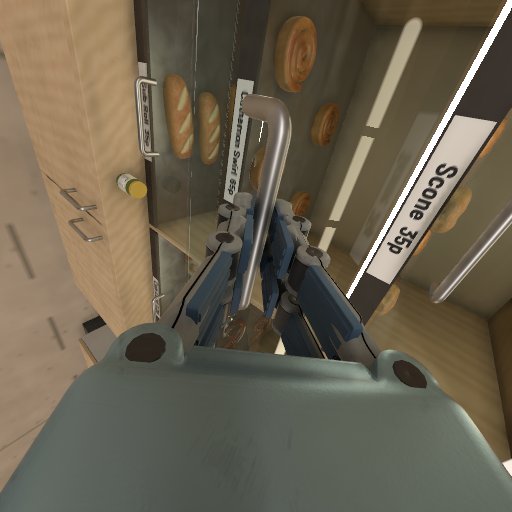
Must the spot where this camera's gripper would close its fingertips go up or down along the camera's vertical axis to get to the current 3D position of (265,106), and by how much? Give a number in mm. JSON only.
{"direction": "up", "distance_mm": 68}

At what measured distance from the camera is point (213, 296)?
0.073 m

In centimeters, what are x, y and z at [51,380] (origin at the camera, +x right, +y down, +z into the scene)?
(-134.7, 82.0, 151.6)

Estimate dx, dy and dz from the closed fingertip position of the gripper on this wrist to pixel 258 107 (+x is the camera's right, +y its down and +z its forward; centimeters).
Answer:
(0.1, -7.1, -2.4)

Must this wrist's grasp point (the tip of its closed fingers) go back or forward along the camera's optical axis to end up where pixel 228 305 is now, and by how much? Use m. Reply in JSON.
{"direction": "back", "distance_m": 0.039}

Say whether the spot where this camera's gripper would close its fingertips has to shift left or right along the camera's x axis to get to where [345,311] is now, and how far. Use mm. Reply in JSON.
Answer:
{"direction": "right", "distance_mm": 28}

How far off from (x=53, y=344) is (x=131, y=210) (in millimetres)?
1345

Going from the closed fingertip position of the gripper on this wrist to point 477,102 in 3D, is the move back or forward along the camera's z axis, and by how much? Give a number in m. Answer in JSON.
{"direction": "forward", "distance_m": 0.070}

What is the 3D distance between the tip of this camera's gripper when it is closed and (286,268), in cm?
4.5

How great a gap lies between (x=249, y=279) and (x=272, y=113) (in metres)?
0.103

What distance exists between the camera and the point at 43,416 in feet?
5.259

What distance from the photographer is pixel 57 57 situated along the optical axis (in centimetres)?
49.8

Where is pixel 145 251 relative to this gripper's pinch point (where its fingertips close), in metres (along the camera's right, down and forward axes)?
(-0.363, -0.005, 0.605)

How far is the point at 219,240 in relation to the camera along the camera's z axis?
3.60 inches

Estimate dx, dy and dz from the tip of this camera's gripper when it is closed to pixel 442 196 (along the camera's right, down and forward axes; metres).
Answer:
(0.207, -0.057, 0.108)

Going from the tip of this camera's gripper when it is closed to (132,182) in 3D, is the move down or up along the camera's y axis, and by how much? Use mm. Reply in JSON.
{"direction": "up", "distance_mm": 167}

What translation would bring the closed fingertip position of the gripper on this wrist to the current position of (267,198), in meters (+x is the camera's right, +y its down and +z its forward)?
(0.006, -0.024, -0.015)

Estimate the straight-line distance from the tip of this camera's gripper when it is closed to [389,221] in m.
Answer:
0.312

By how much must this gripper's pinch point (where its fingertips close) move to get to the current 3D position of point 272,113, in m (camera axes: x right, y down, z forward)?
(0.008, -0.062, -0.033)
